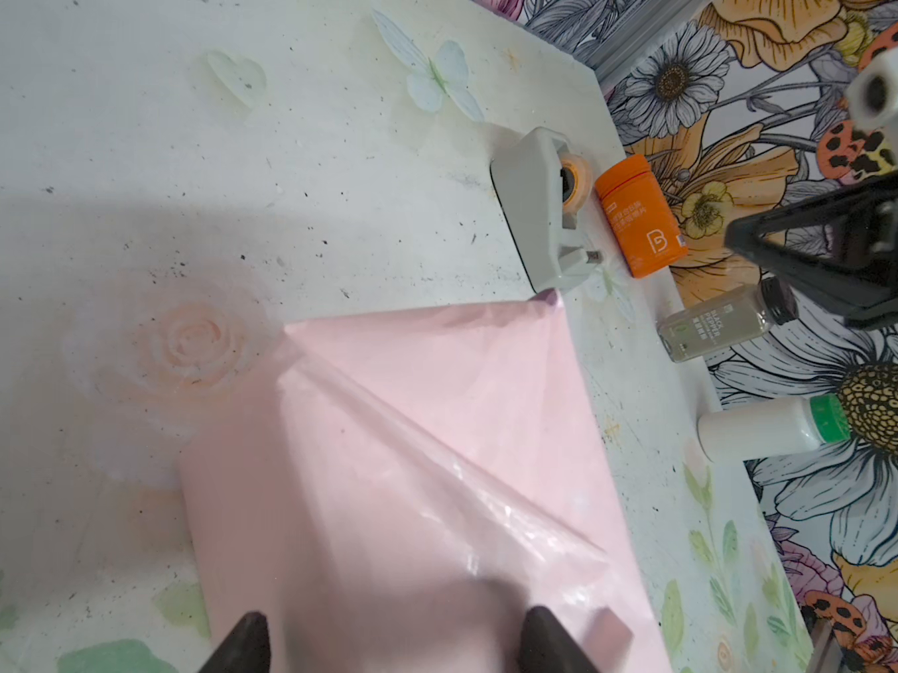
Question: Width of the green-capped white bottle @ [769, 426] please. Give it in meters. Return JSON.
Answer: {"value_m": 0.051}

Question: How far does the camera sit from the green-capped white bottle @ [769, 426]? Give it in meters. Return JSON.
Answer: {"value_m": 0.424}

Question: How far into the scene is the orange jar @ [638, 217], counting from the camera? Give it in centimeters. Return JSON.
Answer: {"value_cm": 45.3}

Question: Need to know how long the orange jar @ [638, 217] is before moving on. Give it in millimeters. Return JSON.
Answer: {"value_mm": 110}

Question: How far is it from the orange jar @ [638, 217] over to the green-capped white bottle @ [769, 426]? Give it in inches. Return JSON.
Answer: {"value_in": 8.9}

